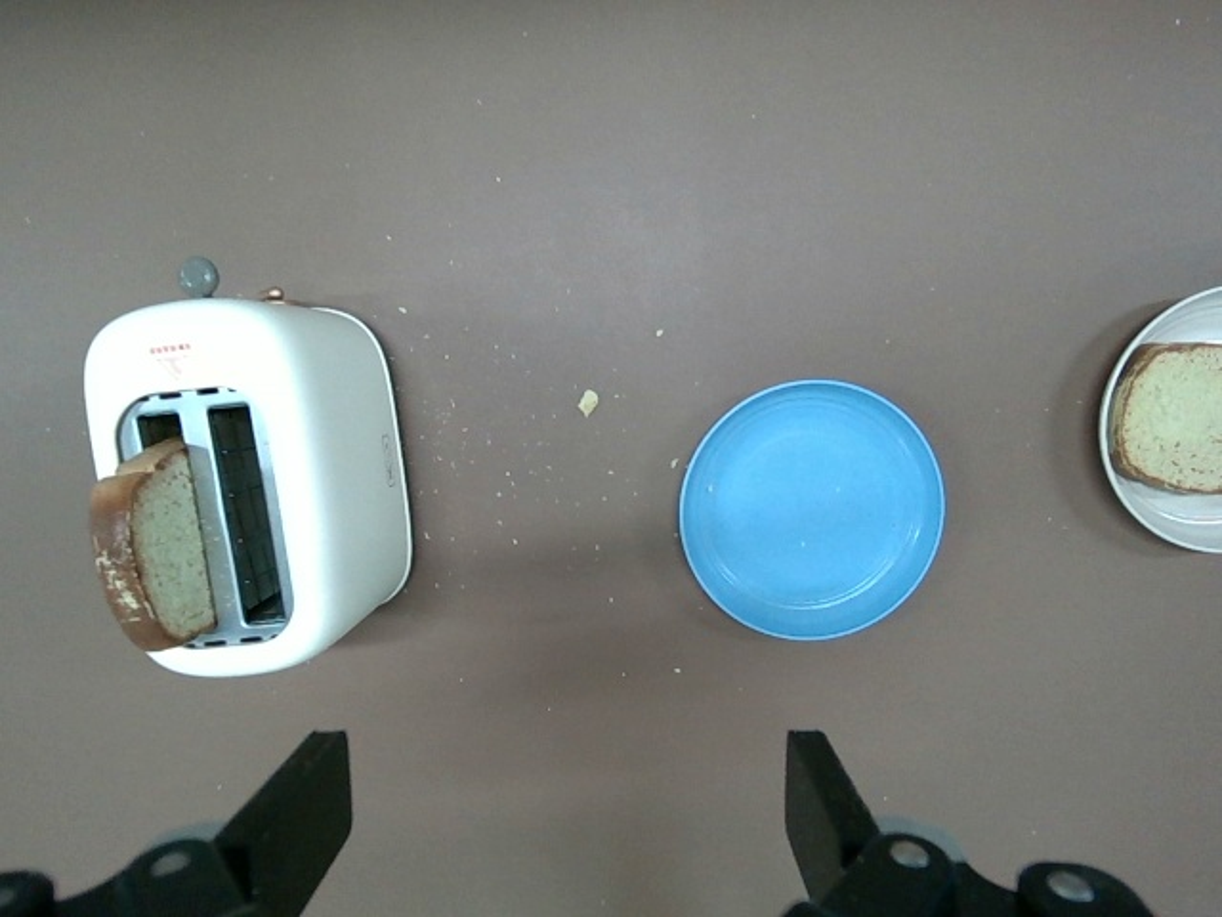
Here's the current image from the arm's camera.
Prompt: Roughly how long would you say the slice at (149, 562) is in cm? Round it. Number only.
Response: 10

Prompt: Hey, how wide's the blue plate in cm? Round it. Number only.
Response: 20

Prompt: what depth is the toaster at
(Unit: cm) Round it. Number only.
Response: 41

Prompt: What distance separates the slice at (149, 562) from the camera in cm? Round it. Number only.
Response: 38

